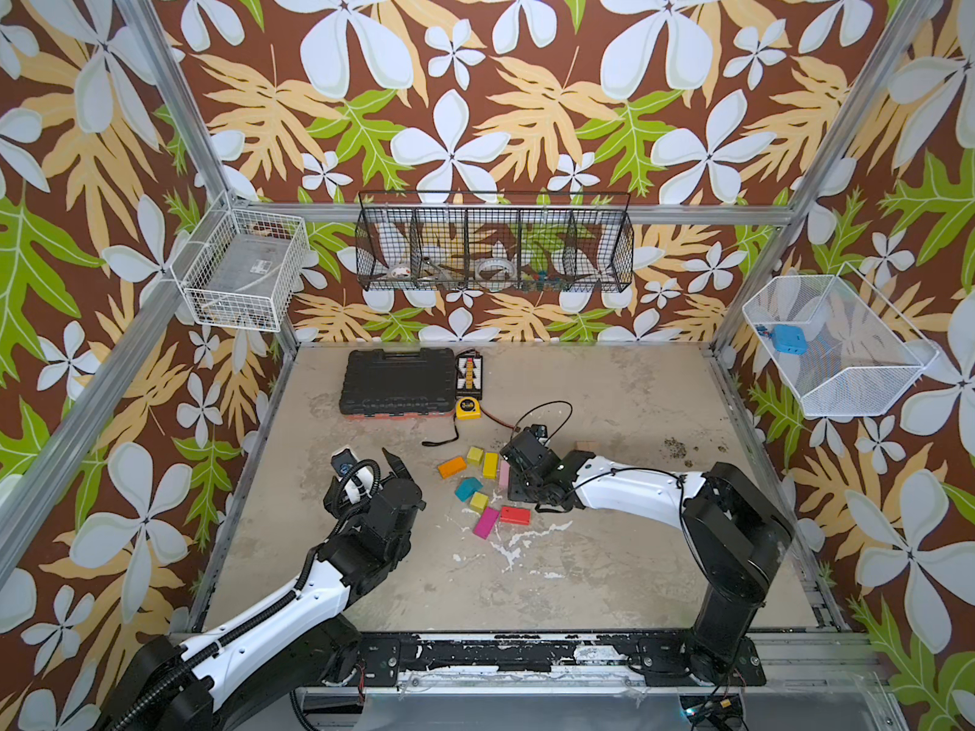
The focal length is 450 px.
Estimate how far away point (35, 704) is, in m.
0.530
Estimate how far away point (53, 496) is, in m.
0.525
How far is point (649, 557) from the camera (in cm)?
87.0
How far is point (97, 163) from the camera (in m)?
0.630
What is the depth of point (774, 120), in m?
0.825
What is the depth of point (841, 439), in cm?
83.5
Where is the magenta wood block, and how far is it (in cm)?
(484, 526), 90.9 cm
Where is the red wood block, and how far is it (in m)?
(517, 516), 0.922 m
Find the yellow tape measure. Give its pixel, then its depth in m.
(467, 407), 1.068 m
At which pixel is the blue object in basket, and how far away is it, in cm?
(791, 340), 87.4 cm
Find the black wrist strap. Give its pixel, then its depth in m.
(428, 443), 1.033 m
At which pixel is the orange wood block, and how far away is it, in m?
(452, 467), 0.989 m
